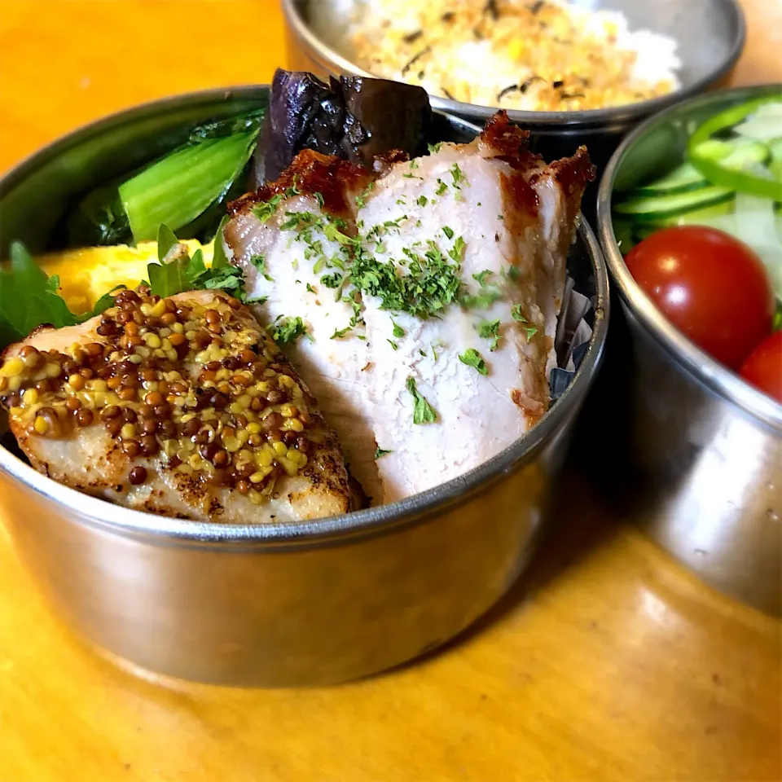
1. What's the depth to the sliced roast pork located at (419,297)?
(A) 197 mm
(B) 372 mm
(A)
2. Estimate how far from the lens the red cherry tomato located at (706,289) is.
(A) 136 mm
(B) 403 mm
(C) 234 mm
(C)
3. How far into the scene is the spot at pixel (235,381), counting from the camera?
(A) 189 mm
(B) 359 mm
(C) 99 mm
(A)
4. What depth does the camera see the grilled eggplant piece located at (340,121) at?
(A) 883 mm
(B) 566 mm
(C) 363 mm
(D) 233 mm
(D)
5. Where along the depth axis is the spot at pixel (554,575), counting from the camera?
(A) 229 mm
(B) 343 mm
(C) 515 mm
(A)
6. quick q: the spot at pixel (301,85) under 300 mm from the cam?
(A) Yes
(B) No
(A)
